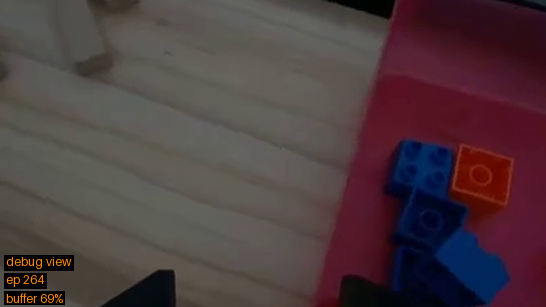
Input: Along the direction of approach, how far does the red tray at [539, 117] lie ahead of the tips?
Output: 20.4 cm
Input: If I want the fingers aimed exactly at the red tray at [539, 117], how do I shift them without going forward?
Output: 20.6 cm right, 1.3 cm up
